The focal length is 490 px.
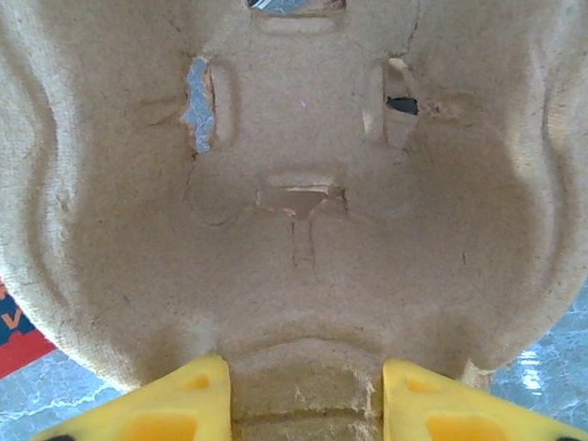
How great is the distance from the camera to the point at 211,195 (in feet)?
0.378

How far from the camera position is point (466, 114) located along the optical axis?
9.4 cm

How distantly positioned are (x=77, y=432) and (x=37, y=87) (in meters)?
0.051

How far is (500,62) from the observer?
83 mm

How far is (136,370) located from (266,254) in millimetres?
34

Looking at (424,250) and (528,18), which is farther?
(424,250)

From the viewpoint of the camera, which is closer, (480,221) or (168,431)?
(168,431)

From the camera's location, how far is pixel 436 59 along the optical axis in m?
0.099

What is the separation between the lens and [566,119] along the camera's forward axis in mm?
76

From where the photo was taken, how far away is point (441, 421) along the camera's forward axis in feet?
0.234

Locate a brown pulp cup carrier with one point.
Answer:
(308, 95)

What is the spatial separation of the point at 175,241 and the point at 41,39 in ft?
0.148

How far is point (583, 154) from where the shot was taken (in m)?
0.077

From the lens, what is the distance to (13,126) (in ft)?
0.245

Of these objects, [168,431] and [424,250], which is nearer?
[168,431]

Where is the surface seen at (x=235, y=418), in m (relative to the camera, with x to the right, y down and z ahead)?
(-0.010, 0.033, 0.082)

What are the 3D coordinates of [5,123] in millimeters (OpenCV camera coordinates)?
(-44, -15, 74)

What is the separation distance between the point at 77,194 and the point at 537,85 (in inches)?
3.08
